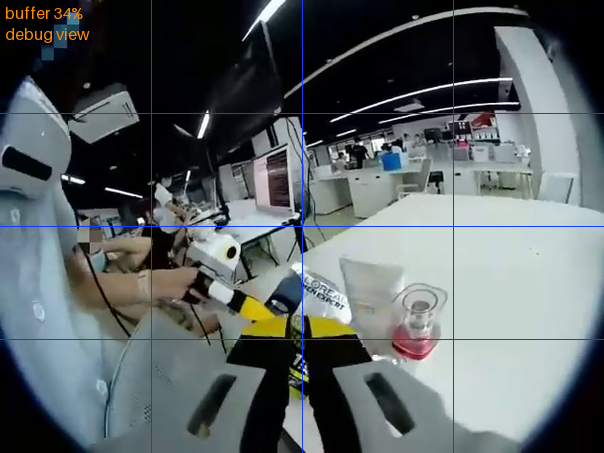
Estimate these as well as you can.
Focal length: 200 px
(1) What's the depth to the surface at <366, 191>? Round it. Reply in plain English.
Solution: From the viewpoint of this photo, the surface at <366, 191> is 9 feet away.
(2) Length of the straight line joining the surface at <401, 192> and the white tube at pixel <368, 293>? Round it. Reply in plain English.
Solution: From the surface at <401, 192> to the white tube at pixel <368, 293> it is 9 feet.
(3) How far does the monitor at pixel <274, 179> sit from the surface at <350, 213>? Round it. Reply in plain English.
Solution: The surface at <350, 213> and the monitor at pixel <274, 179> are 10 feet apart.
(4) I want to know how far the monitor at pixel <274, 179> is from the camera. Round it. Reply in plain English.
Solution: In camera coordinates, the monitor at pixel <274, 179> has a depth of 2 feet.
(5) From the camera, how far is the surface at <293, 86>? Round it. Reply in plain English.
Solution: The surface at <293, 86> has a depth from the camera of 10 feet.
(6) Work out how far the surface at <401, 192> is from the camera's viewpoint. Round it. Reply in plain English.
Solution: The surface at <401, 192> sits 8 feet from the camera.
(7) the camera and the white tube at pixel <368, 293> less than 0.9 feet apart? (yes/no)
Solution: Yes.
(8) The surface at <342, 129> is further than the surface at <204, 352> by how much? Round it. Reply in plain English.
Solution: How much farther the surface at <342, 129> is than the surface at <204, 352> from the camera: 16 feet.
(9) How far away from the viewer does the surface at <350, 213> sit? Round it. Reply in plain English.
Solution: From the viewpoint of this photo, the surface at <350, 213> is 12 feet away.
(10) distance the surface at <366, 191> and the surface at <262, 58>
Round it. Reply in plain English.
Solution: Taking depth into account, the surface at <366, 191> and the surface at <262, 58> are 9 feet apart.
